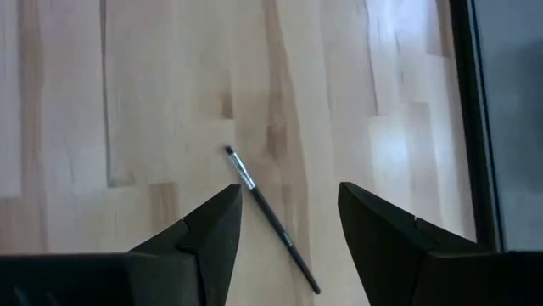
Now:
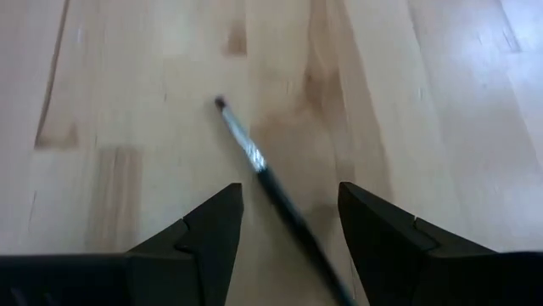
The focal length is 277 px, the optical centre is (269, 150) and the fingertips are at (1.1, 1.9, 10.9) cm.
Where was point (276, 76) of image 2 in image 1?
[251, 133]
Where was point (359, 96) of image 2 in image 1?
[294, 144]
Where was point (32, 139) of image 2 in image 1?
[105, 182]
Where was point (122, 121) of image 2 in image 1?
[163, 166]
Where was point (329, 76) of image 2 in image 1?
[280, 131]
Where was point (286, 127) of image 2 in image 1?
[257, 164]
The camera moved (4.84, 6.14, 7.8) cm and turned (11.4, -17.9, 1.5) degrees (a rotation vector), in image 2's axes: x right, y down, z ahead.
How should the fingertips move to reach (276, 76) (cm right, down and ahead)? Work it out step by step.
Match in image 1: (251, 133)
Lens distortion: small
Without the rotation = (251, 133) rotated by (-11.4, 17.9, -1.5) degrees = (340, 188)
Disparity in y = 188 − 76 = 112 px
Pixels from centre = 188 − 150 = 38 px
Depth = (focal length × move down − pixels from centre × move ahead) / disparity = (277 × 6.14 − 38 × 7.8) / 112 = (1700.78 − 296.4) / 112 = 1404.38 / 112 = 12.5 cm
Right of the camera = (x − centre x) × depth / focal length = (276 − 269) × 12.5 / 277 = 0.3 cm
Down from the camera = (y − centre y) × depth / focal length = (76 − 150) × 12.5 / 277 = -3.3 cm
Offset = (right, down, depth) − fingertips = (0.3, -3.3, 12.5) − (1.1, 1.9, 10.9) = (-0.8, -5.2, 1.6) cm
Is that point where the fingertips would close? no
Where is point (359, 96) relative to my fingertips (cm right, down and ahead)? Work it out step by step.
Match in image 1: (294, 144)
Lens distortion: small
Without the rotation = (294, 144) rotated by (-11.4, 17.9, -1.5) degrees = (389, 200)
Disparity in y = 200 − 96 = 104 px
Pixels from centre = 200 − 150 = 50 px
Depth = (focal length × move down − pixels from centre × move ahead) / disparity = (277 × 6.14 − 50 × 7.8) / 104 = (1700.78 − 390) / 104 = 1310.78 / 104 = 12.6 cm
Right of the camera = (x − centre x) × depth / focal length = (359 − 269) × 12.6 / 277 = 4.1 cm
Down from the camera = (y − centre y) × depth / focal length = (96 − 150) × 12.6 / 277 = -2.5 cm
Offset = (right, down, depth) − fingertips = (4.1, -2.5, 12.6) − (1.1, 1.9, 10.9) = (3.0, -4.4, 1.7) cm
Is that point where the fingertips would close? no
